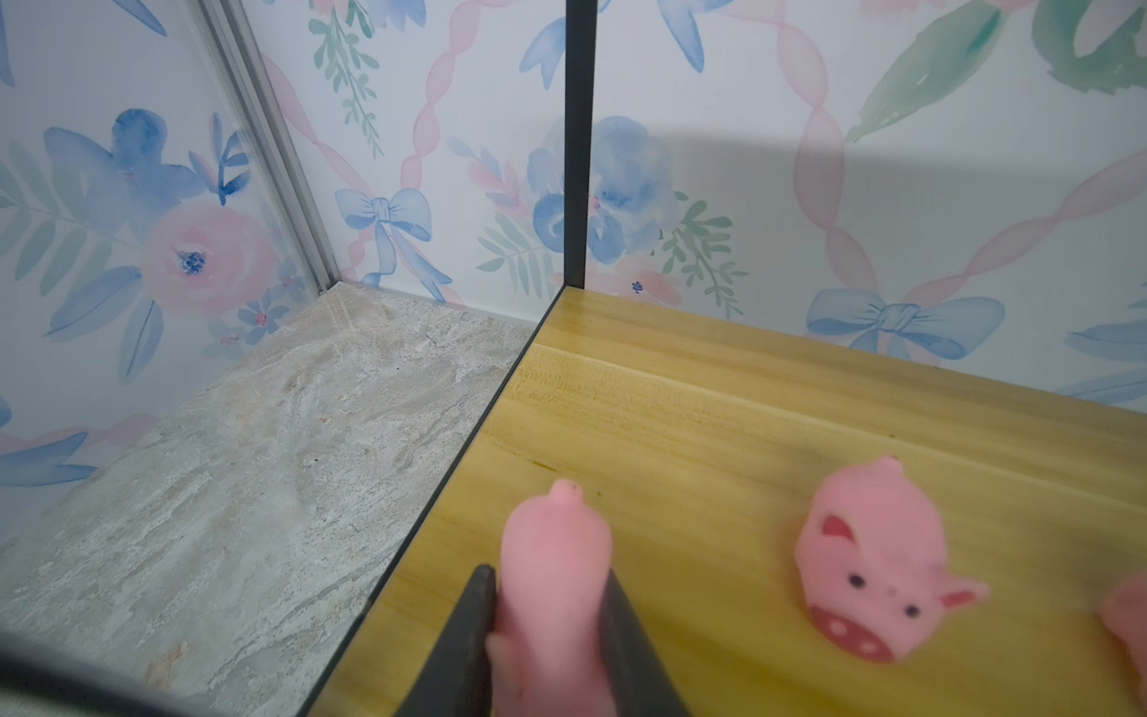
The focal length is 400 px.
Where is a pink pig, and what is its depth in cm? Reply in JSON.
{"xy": [554, 539], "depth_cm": 8.1}
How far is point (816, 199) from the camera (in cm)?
34.4
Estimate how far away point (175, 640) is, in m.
0.264
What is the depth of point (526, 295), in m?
0.508
